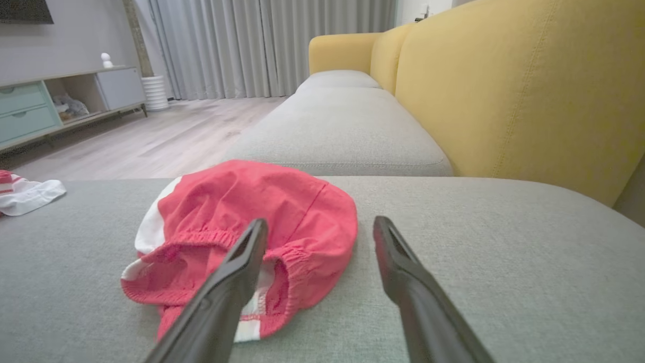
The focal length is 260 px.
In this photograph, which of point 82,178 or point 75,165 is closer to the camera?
point 82,178

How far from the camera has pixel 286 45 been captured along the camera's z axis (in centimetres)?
338.0

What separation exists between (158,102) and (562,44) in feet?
11.298

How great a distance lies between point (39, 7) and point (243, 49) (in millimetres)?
1935

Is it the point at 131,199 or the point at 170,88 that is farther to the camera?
the point at 170,88

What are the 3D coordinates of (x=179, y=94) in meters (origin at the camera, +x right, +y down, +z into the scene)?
(-1.980, -1.208, 3.650)

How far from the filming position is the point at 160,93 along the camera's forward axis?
117.04 inches

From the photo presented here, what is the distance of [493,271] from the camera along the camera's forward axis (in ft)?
0.719

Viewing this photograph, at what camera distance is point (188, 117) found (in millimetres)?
2647

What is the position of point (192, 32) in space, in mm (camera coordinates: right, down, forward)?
(-1637, -1874, 3356)

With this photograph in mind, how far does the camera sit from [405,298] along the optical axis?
72mm

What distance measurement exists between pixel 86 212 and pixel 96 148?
6.772ft

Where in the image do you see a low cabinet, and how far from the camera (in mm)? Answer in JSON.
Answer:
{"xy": [29, 110], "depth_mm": 1637}

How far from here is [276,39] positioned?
3.360m

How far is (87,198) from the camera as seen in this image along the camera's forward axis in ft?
1.197

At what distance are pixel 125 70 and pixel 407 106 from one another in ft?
8.678

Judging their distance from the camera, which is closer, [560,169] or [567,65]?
[567,65]

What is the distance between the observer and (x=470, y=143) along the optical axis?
1.975 ft
